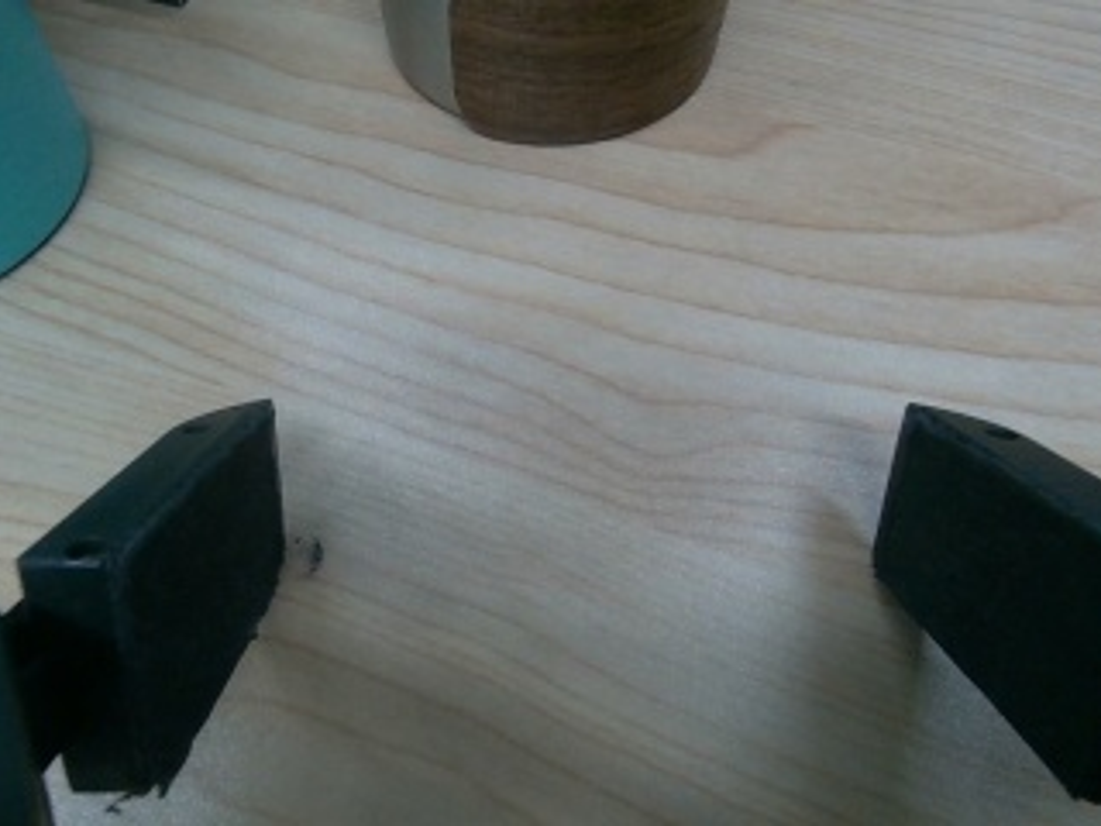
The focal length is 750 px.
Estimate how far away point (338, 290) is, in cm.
12.4
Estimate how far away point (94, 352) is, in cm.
11.9
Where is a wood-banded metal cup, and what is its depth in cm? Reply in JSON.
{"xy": [552, 70], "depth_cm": 12.4}
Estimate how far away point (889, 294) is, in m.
0.123
